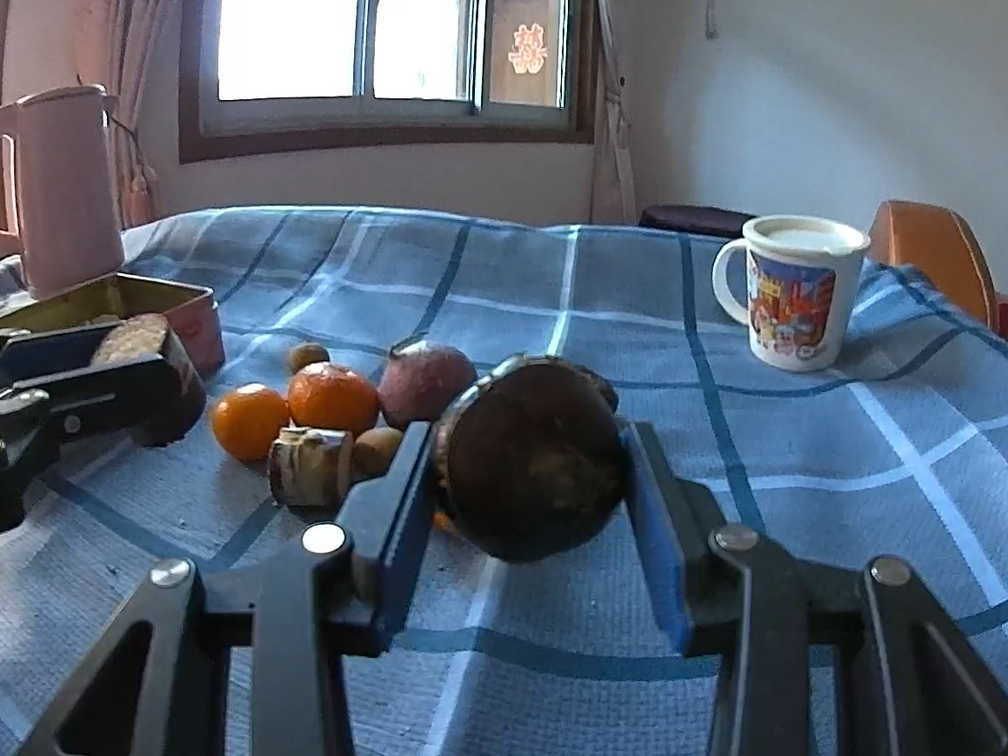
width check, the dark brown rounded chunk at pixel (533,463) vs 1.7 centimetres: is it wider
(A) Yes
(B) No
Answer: (A)
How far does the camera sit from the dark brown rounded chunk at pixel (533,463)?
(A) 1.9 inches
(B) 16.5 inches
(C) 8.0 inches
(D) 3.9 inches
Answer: (D)
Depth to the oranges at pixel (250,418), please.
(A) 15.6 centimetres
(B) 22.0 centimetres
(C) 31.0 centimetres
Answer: (B)
